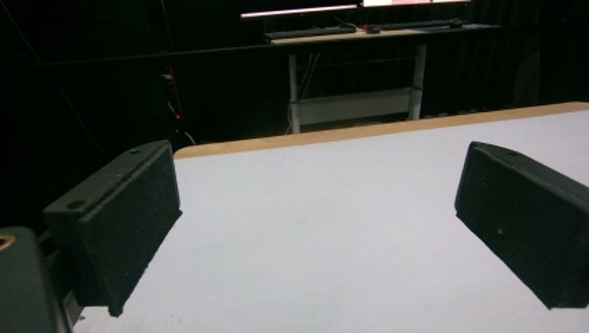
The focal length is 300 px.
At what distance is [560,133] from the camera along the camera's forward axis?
44.5 centimetres

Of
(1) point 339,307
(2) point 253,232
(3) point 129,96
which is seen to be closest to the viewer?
(1) point 339,307

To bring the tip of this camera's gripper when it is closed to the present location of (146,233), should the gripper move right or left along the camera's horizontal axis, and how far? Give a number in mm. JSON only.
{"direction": "left", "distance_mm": 50}

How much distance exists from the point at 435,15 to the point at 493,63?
71.5 cm

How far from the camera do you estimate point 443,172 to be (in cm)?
36.2

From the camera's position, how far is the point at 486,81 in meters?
2.503

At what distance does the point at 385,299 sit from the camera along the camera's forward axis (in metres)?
0.207

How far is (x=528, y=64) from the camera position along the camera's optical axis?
2354mm

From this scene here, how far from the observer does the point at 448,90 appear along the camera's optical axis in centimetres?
251.0

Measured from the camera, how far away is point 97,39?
1209mm

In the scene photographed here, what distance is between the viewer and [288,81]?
221.6cm

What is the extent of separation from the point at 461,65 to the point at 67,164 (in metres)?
2.701

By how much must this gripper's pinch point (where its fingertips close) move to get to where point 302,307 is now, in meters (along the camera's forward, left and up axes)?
(0.093, 0.005, -0.094)

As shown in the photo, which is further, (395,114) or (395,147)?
(395,114)

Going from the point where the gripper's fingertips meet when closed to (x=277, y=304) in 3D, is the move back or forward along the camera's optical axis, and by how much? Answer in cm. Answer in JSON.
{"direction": "forward", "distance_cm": 9.7}

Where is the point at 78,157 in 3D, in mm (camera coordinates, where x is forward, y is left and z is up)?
(1175, 849, 37)

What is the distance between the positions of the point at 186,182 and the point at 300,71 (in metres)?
2.031

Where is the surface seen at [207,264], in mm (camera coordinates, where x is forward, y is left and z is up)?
(248, 72, -81)

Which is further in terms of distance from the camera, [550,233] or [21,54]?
[21,54]

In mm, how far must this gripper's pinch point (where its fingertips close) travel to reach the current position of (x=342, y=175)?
264

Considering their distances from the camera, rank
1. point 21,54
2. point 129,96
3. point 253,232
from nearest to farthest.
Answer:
point 253,232 → point 21,54 → point 129,96

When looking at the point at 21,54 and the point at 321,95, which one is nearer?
the point at 21,54

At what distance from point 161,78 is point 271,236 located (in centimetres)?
138.2

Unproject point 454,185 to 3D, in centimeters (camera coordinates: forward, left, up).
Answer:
(33.4, -17.8, -2.1)

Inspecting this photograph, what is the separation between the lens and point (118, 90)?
1.352m

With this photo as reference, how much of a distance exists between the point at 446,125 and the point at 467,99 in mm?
2408

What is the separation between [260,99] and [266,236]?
6.702 feet
